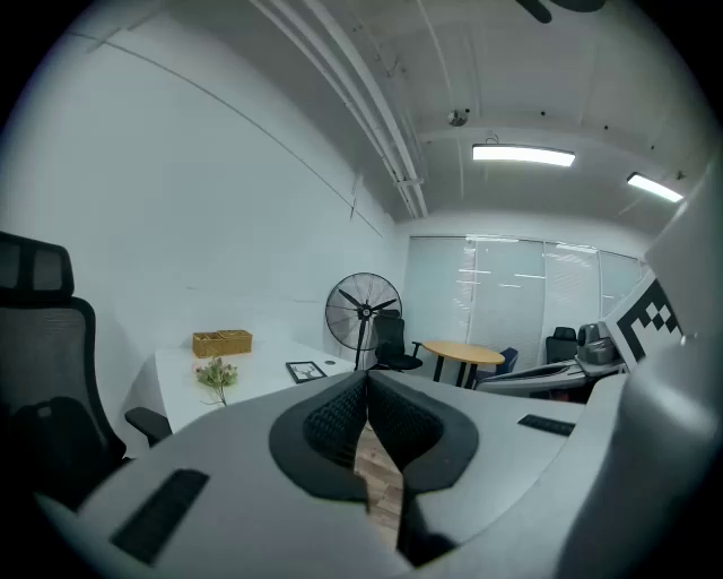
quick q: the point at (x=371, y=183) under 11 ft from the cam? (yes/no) yes
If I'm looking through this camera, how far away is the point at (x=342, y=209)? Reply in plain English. 5.3 ft or so.
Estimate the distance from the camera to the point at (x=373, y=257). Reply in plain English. Around 7.5 ft.
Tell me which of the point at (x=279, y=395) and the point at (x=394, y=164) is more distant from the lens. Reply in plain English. It would be the point at (x=394, y=164).
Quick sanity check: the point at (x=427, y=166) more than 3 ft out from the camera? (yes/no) yes
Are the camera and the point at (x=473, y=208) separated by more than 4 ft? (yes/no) yes
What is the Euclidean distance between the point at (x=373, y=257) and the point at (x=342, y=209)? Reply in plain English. That's roughly 2.7 ft.
